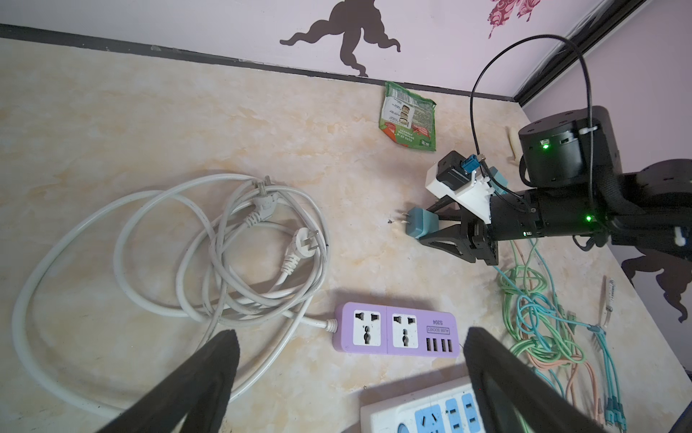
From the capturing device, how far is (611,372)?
0.417 metres

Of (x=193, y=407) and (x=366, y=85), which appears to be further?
(x=366, y=85)

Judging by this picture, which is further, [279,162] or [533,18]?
[533,18]

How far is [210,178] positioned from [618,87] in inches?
35.52

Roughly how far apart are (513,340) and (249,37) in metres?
0.633

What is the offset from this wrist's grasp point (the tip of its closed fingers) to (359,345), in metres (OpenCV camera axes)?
(0.011, 0.093, 0.172)

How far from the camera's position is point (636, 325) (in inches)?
19.31

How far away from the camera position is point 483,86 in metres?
0.689

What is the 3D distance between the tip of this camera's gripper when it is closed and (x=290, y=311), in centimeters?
20.6

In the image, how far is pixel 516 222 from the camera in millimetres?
293

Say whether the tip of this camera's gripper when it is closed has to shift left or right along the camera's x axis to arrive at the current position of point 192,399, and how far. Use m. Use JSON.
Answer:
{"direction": "left", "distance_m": 0.045}

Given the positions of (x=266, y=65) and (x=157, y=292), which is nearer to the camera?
(x=157, y=292)

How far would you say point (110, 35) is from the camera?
35.8cm

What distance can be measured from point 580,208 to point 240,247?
1.242ft

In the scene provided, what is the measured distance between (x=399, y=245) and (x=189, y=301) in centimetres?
27.7

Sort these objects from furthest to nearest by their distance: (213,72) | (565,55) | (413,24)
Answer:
1. (565,55)
2. (413,24)
3. (213,72)

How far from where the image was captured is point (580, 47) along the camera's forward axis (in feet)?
2.052

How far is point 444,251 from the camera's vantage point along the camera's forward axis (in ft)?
1.212

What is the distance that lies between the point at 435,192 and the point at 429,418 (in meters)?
0.236

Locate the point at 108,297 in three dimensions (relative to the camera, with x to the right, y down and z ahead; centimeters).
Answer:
(-23.4, 8.3, 23.3)

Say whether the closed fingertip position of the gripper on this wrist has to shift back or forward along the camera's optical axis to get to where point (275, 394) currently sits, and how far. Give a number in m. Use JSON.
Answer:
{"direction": "forward", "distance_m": 0.154}

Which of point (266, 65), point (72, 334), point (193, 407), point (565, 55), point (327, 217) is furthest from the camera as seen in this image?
point (565, 55)

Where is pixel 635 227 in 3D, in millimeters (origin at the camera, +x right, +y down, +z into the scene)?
(258, 18, 218)

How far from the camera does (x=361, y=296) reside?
32.0 cm

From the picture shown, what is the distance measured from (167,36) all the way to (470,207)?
51.2 cm

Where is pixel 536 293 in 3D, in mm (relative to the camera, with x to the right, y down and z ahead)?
(329, 144, 425)

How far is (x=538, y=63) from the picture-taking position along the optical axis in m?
0.685
